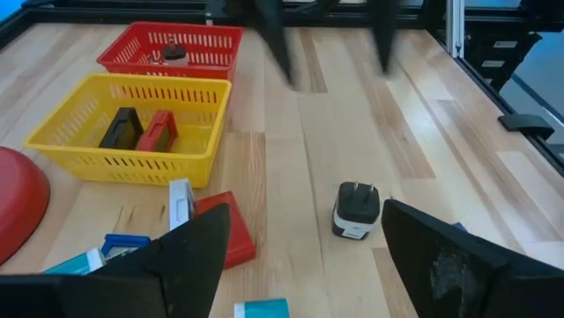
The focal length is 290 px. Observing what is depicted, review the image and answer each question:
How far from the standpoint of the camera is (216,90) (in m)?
0.302

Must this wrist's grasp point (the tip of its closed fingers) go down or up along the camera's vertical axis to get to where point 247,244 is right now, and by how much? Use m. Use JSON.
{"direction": "down", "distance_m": 0.045}

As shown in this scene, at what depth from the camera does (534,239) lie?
25.2cm

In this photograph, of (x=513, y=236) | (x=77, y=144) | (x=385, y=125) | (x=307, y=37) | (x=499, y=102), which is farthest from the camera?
(x=307, y=37)

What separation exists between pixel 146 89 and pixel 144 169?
0.106m

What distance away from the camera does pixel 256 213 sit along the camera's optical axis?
0.852ft

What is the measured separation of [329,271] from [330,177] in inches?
3.87

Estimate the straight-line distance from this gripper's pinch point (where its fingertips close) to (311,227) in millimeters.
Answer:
149

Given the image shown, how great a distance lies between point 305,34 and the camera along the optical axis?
20.35 inches

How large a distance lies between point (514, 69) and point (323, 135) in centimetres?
55.4

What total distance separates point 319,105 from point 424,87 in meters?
0.167

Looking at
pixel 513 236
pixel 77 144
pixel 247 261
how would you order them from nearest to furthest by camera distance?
1. pixel 247 261
2. pixel 513 236
3. pixel 77 144

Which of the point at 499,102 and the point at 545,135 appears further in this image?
the point at 499,102

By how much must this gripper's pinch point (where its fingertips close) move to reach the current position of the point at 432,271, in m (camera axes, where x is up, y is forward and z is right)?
(-0.011, -0.033, 0.030)

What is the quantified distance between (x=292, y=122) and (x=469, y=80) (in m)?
0.295

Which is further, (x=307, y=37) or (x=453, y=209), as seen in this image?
(x=307, y=37)

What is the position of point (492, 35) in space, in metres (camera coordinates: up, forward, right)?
(0.249, 0.559, 0.413)

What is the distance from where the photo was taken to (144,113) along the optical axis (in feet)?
1.058

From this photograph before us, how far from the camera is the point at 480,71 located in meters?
0.614

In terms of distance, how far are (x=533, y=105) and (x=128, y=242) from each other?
2454 mm

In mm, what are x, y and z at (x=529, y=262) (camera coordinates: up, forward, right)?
(-22, 61, 53)

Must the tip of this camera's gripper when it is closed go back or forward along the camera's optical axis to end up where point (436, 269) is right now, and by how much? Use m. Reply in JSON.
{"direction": "back", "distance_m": 0.034}

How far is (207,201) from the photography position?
24.5cm

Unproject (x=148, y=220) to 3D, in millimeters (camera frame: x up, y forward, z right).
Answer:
(-51, 250, -119)

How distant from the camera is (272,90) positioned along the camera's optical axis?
0.394 m

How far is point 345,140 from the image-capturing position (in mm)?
331

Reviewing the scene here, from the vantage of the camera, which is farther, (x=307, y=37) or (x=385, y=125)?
(x=307, y=37)
